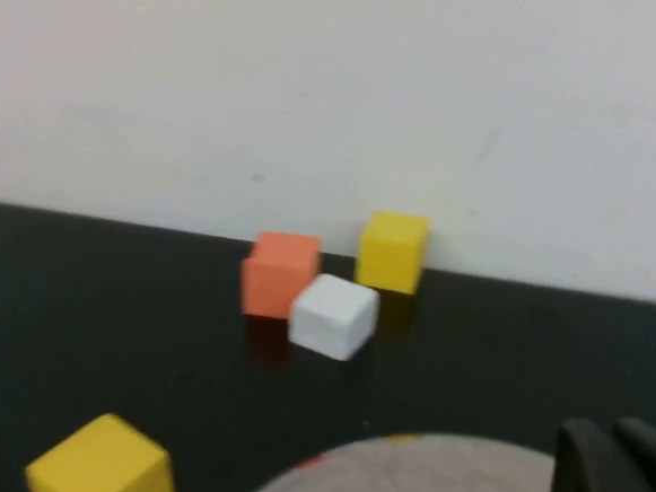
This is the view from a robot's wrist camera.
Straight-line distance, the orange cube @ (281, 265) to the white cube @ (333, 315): 4.4 cm.
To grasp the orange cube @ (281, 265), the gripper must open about 4.0 cm.
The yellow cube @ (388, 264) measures 3.7 cm across.
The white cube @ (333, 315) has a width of 4.6 cm.
